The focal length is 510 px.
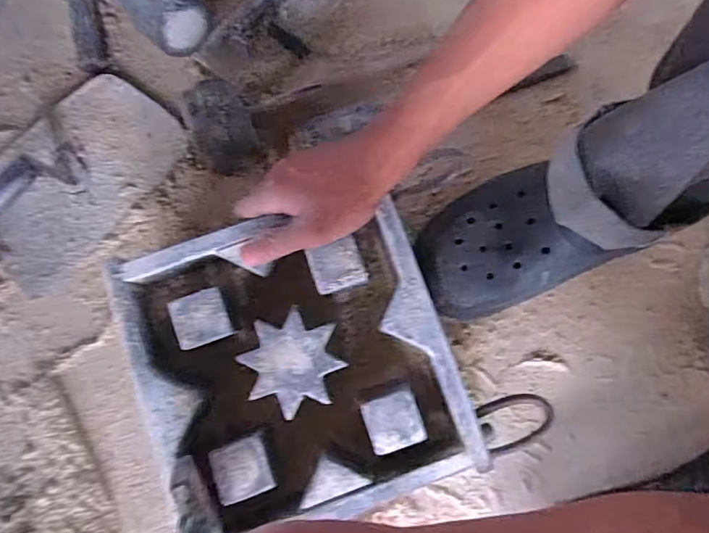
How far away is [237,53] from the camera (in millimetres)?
540

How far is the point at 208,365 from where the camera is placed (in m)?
0.433

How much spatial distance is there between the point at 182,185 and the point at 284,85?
157 millimetres

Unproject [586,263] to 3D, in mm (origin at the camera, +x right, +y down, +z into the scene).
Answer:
(208, -3, 457)

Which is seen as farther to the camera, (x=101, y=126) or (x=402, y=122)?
(x=101, y=126)

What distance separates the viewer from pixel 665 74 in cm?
31.9

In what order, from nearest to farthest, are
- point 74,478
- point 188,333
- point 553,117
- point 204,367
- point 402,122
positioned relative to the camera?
point 402,122, point 188,333, point 204,367, point 74,478, point 553,117

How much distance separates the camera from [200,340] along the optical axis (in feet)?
1.244

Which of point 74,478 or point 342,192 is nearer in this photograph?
point 342,192

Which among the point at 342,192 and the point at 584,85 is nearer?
the point at 342,192

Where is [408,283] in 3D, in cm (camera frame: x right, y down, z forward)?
(4.1, 1.3, 39.0)

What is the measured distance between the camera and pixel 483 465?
0.373 meters

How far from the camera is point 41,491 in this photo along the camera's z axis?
48.7 centimetres

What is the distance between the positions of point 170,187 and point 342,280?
0.248 metres

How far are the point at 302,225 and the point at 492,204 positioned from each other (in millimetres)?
198

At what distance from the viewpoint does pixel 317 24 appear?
57.3 centimetres

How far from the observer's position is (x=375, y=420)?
0.377 metres

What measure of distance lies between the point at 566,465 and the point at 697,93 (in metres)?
0.373

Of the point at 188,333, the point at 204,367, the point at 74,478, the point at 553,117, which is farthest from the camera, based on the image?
the point at 553,117

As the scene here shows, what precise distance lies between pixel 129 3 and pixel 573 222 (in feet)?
1.491

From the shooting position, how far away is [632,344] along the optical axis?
507 millimetres

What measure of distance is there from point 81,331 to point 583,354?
19.58 inches

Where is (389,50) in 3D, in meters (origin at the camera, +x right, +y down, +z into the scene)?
(0.041, -0.247, 0.568)
